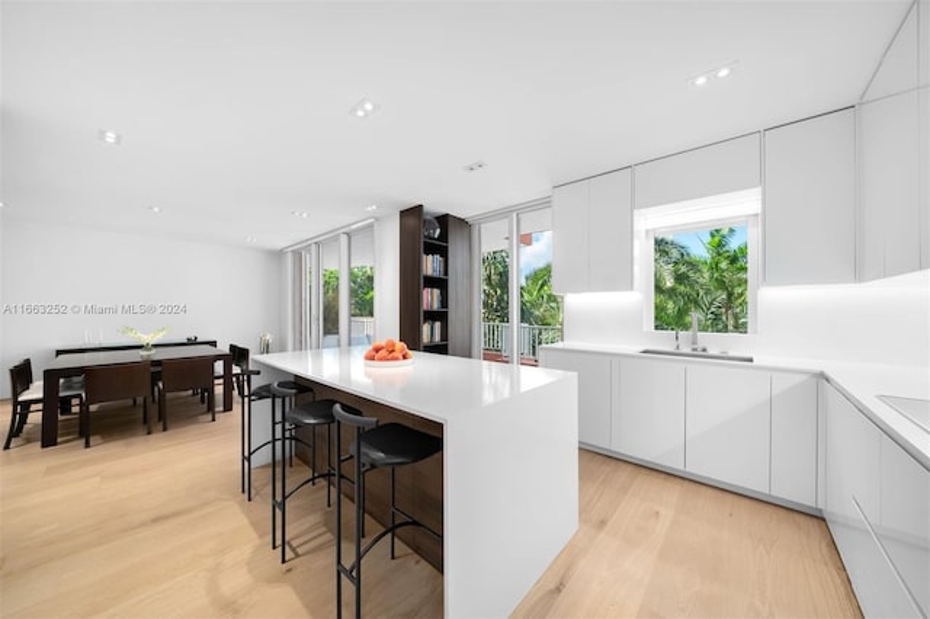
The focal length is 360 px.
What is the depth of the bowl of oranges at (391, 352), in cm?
225.4
